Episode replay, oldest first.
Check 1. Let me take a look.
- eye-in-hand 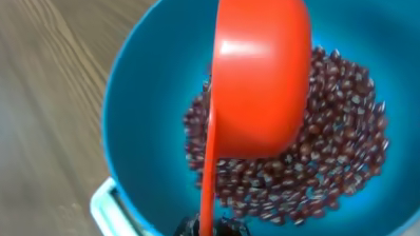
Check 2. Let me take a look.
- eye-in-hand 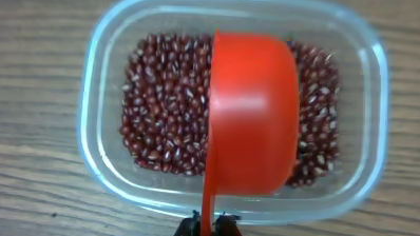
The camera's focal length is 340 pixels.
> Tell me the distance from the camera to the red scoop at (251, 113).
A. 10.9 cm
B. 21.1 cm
A. 10.9 cm
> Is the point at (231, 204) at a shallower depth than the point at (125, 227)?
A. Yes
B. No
A. Yes
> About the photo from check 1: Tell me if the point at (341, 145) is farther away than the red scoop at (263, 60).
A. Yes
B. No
A. Yes
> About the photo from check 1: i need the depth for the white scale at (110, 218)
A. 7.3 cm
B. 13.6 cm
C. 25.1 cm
C. 25.1 cm
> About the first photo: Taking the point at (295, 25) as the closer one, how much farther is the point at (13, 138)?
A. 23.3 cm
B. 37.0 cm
A. 23.3 cm
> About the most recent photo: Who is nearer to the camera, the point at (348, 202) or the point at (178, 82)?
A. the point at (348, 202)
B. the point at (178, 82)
A. the point at (348, 202)
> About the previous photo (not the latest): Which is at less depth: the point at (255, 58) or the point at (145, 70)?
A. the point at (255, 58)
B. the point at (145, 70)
A. the point at (255, 58)
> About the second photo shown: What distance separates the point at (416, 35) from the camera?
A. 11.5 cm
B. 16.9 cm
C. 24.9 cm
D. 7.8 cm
C. 24.9 cm
